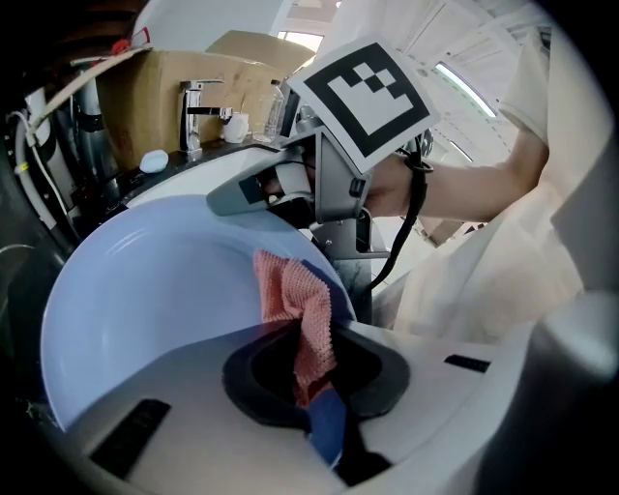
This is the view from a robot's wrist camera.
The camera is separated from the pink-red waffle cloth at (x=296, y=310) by 100 mm.
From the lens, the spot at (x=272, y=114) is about 420 mm away.
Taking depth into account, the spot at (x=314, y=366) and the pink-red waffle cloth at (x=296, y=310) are 40 mm apart.
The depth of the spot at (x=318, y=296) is 98 mm.
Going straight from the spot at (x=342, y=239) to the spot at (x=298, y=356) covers 97 mm.
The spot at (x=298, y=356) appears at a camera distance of 87 mm.
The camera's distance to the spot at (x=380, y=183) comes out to 105 mm.
